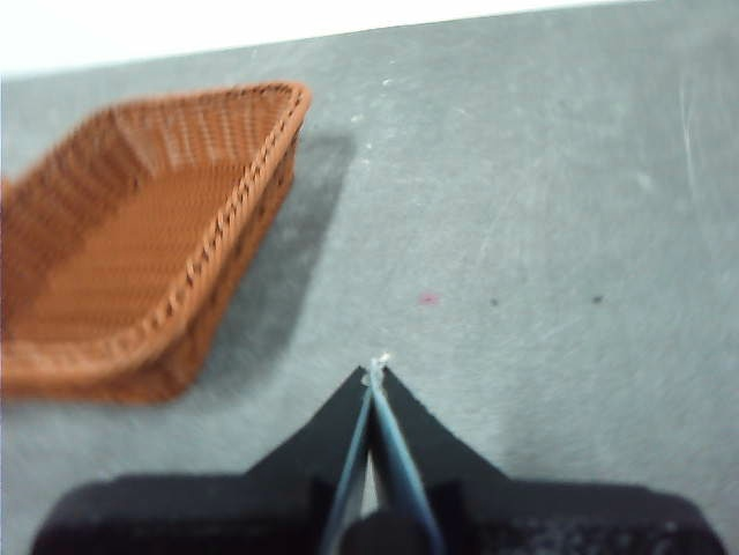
How far is pixel (620, 463) to pixel (161, 23)?
a: 0.774 metres b: 1.628 metres
Answer: a
What's the camera's distance to pixel (147, 30)?
a: 0.242 metres b: 0.731 metres c: 0.420 metres
Answer: b
Looking at this photo, what's the depth of pixel (161, 23)?
a: 2.406 metres b: 1.611 metres c: 0.722 metres d: 1.078 metres
Answer: c
Pixel (583, 473) and pixel (265, 160): which of them is farther from the lens?
a: pixel (265, 160) b: pixel (583, 473)
Answer: a
what is distance between pixel (583, 473) and pixel (147, 30)
a: 0.389 metres b: 0.784 metres c: 0.193 metres d: 1.580 metres
Answer: b
What is the depth value of pixel (530, 435)?
a: 0.224 metres b: 0.154 metres
Answer: a
Tell me the distance from the camera to pixel (148, 75).
a: 4.472 metres b: 0.702 metres c: 1.302 metres d: 2.413 metres
Answer: b
Let me know the depth of pixel (620, 463).
a: 0.125 metres b: 0.347 metres c: 0.208 metres
Answer: c
